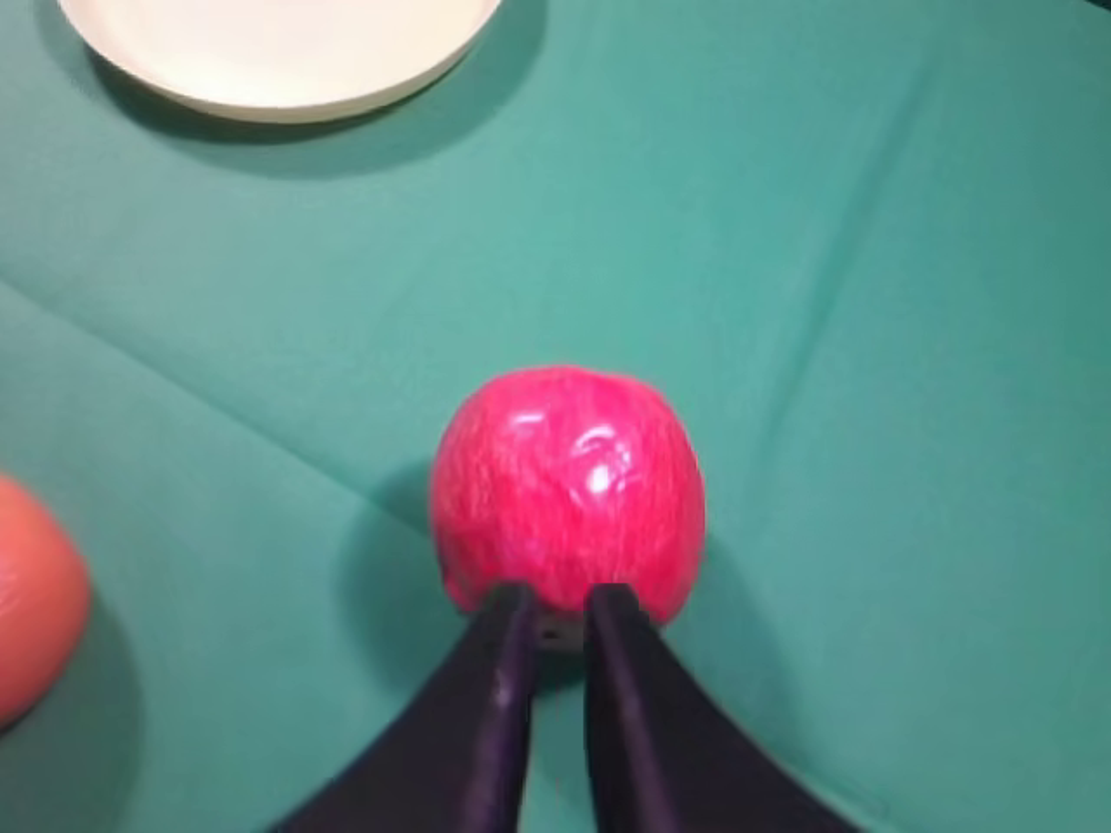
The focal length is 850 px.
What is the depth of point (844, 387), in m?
0.302
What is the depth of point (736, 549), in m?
0.278
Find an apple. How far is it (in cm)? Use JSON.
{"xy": [568, 490], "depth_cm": 20.2}
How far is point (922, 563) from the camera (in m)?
0.280
